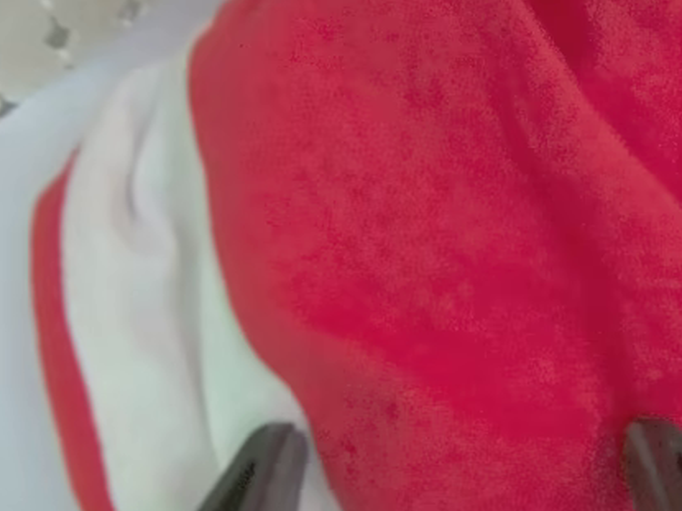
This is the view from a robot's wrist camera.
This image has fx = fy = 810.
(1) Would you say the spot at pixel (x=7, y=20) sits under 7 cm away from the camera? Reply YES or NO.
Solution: NO.
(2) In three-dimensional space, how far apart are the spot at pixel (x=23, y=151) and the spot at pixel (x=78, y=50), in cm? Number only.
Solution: 2.0
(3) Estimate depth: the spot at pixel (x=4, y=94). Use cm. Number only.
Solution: 15.3
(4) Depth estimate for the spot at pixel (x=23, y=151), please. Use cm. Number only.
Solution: 15.4
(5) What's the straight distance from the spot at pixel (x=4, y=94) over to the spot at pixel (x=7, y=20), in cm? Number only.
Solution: 1.7
